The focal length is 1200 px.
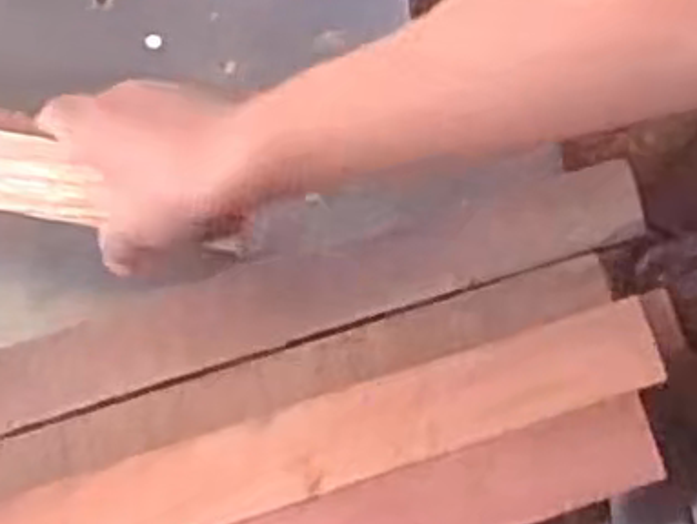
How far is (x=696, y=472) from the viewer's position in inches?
28.27

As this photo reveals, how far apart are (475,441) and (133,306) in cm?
20.1

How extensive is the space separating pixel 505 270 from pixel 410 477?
0.399 feet

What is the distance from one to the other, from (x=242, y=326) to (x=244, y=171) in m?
0.170

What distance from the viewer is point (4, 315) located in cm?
70.4

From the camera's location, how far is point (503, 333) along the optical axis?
2.137ft

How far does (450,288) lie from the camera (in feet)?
2.160

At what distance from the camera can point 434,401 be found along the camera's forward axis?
648 millimetres

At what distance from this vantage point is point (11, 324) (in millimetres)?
701

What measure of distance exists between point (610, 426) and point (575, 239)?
0.335 feet

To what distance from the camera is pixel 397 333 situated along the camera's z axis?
2.144 feet

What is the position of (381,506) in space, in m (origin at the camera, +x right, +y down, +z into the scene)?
(0.018, 0.127, 0.643)

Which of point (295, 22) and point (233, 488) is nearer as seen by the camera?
point (233, 488)

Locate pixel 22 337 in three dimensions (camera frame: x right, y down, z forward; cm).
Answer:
(-18.3, 4.1, 69.2)

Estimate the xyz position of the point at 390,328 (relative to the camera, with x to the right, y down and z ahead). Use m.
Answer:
(0.023, 0.035, 0.655)

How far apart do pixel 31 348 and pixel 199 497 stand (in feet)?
0.406

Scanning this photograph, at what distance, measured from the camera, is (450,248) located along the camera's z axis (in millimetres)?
663

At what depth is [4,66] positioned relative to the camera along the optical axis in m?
0.744

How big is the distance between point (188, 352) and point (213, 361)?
0.60 inches
